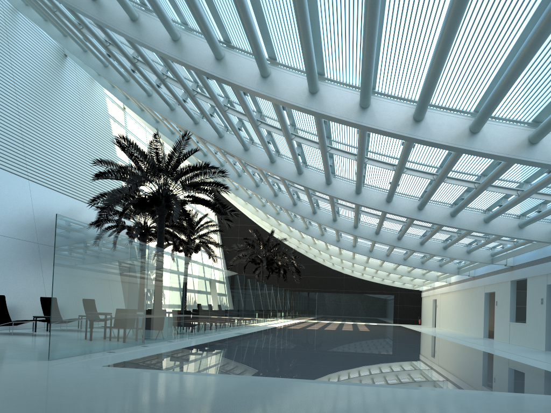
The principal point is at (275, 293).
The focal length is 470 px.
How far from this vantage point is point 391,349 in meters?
14.6

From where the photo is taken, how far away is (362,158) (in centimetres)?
1103

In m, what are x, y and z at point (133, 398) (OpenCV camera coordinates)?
(-1.65, 1.21, 5.43)

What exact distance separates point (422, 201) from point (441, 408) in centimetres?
886

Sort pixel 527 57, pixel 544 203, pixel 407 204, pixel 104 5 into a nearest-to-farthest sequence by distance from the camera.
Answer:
pixel 527 57 < pixel 104 5 < pixel 544 203 < pixel 407 204

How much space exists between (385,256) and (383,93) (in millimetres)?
18312

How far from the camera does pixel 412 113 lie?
8129 mm

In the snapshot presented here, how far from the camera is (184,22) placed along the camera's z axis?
29.1ft

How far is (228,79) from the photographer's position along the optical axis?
8.67 meters

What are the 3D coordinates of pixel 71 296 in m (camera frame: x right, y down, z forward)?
(-3.91, 0.05, 9.00)

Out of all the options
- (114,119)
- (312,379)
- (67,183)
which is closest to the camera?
(312,379)

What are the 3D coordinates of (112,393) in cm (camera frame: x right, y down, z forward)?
(-197, 120, 567)

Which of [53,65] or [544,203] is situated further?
[53,65]

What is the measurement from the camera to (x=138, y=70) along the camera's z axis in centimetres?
1281

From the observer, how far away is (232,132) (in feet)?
50.4

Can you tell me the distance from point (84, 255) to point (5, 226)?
920 centimetres

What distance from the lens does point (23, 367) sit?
751 cm

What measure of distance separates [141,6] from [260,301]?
65.4 ft

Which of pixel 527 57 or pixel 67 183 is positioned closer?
pixel 527 57

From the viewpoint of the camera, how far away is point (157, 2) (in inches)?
308

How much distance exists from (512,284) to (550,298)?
12.2ft

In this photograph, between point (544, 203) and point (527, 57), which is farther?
point (544, 203)

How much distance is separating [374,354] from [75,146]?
17.7 metres
